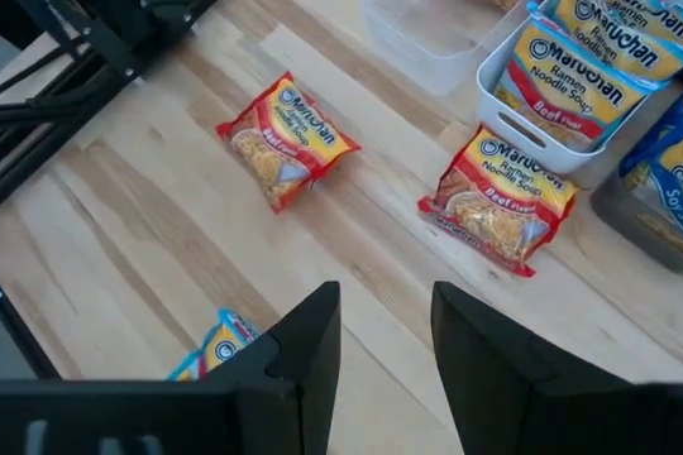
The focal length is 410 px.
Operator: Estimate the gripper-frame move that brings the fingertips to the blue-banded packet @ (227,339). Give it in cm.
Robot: left: 13 cm; down: 18 cm; forward: 24 cm
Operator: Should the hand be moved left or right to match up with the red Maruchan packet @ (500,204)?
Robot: right
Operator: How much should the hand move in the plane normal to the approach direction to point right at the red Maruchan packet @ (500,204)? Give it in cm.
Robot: right: 14 cm; down: 7 cm
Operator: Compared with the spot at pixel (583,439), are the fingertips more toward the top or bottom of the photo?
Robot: top
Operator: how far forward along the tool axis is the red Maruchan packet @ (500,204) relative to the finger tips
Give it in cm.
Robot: 30 cm
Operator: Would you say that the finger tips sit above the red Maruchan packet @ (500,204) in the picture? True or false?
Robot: false
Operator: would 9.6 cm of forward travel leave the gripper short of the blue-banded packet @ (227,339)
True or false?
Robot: true
